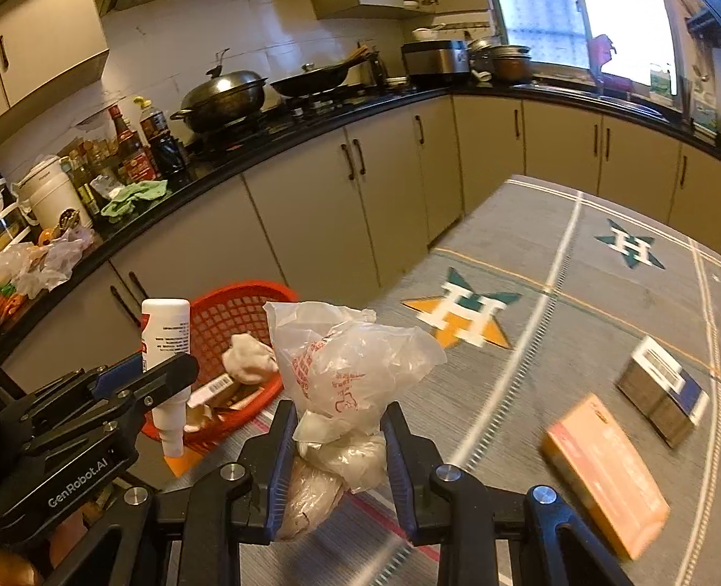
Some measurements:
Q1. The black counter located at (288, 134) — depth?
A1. 81.7 centimetres

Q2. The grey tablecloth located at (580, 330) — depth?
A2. 23.4 centimetres

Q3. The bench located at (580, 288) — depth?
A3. 27.0 centimetres

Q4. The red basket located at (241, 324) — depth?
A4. 38.8 centimetres

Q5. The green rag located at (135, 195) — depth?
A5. 64.4 centimetres

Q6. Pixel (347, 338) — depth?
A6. 9.8 centimetres

